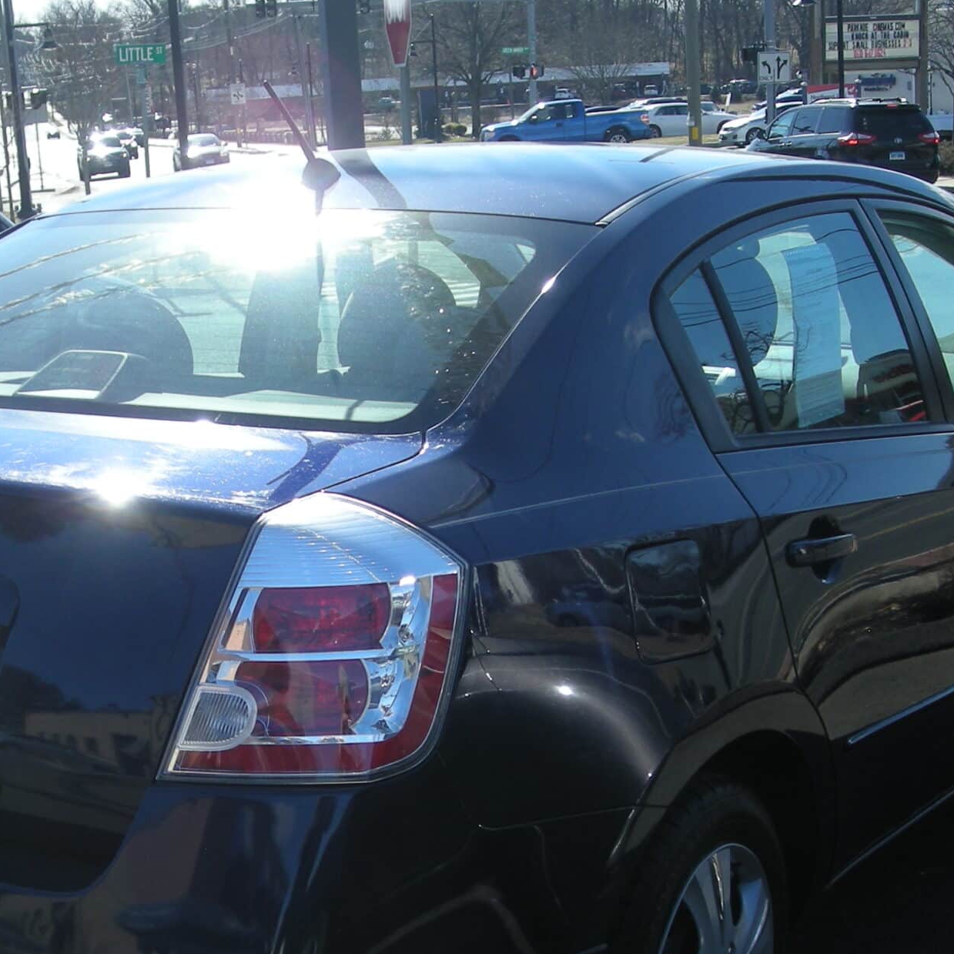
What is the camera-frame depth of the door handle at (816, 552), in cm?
297.0
